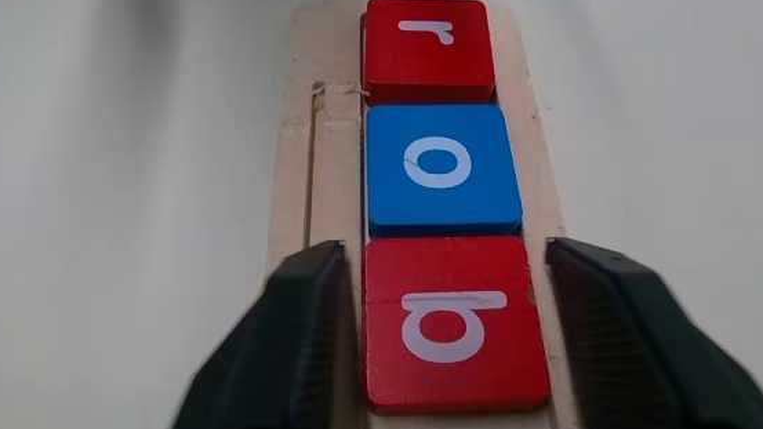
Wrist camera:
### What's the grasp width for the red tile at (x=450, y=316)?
30 mm

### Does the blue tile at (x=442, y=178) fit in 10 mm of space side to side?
No

